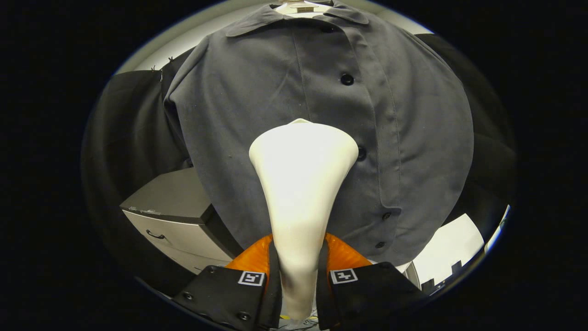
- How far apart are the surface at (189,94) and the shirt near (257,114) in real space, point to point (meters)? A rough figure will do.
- It comes to 0.10 m.
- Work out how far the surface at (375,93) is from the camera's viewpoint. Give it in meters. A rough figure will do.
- It's about 0.13 m away.
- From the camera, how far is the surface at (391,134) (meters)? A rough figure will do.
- Close to 0.15 m.
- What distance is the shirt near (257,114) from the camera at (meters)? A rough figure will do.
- The camera is 0.15 m from the shirt near (257,114).
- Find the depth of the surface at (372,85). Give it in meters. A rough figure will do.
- It's roughly 0.13 m from the lens.
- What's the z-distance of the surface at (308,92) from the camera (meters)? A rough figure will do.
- I'd estimate 0.14 m.
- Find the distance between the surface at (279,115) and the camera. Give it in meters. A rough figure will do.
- The depth is 0.15 m.
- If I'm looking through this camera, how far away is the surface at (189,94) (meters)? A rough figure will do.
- About 0.13 m from the camera.
